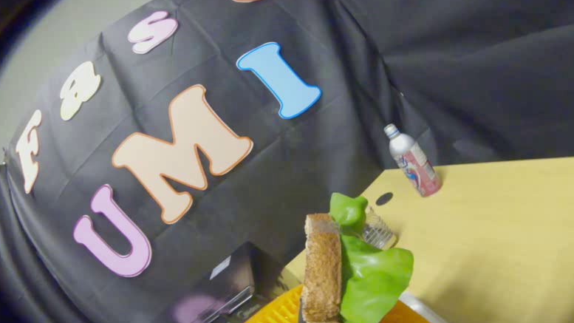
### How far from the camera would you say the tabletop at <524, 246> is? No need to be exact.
7 inches.

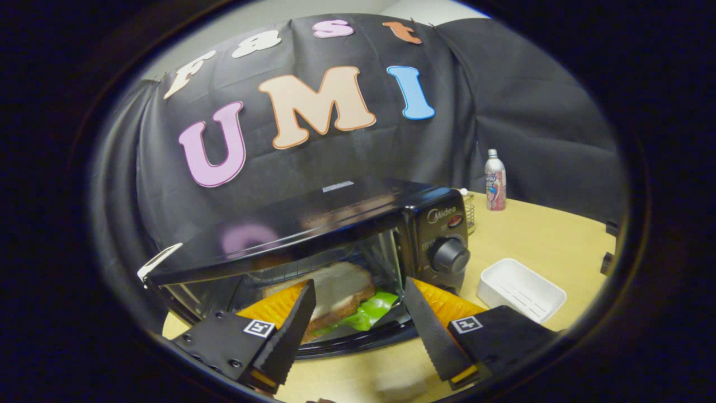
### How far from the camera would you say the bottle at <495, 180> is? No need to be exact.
16 inches.

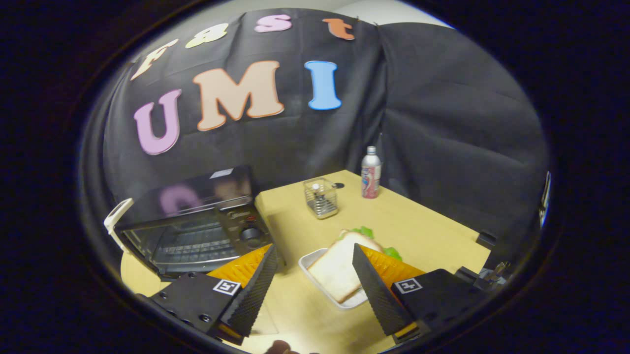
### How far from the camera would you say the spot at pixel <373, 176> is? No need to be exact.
19 inches.

